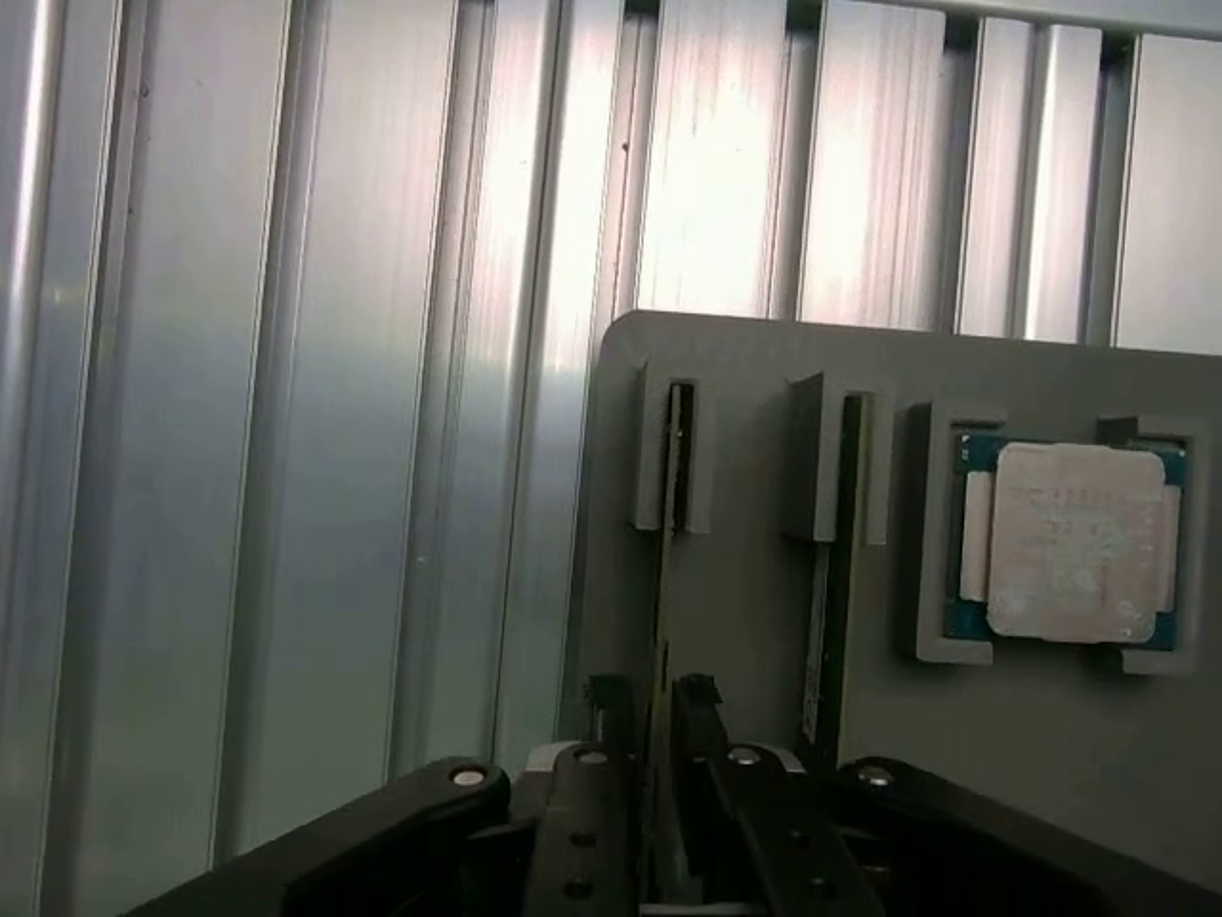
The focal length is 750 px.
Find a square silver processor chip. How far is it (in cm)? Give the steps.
Position in the image: (1075, 507)
Edges: (1071, 640), (1082, 446)
Apparent size = √((1082 − 1071)² + (640 − 446)²) = 194 px
True size ≈ 4.3 cm
Distance = focal length × true size / apparent size = 750 × 4.3 / 194 = 16.6 cm
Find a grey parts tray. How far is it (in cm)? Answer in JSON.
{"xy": [799, 577], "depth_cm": 17.4}
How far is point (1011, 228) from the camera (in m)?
0.184
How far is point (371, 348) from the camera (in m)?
0.178
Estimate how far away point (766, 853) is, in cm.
8.2
